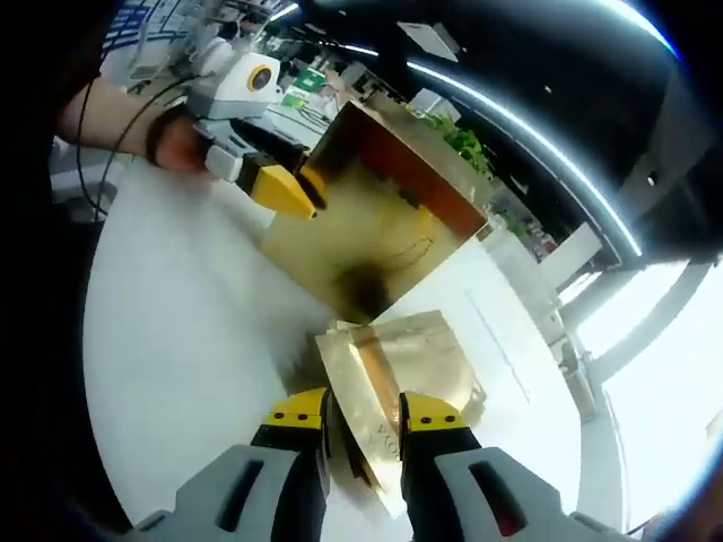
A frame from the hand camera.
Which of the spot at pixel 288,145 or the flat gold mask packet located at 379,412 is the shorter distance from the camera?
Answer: The flat gold mask packet located at 379,412
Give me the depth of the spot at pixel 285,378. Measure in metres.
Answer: 0.147 m
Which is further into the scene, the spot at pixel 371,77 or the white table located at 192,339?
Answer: The spot at pixel 371,77
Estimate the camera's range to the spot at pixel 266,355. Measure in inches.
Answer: 5.9 in
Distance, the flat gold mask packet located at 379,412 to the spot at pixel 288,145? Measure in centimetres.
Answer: 23.0 cm
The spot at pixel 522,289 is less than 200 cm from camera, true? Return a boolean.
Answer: True
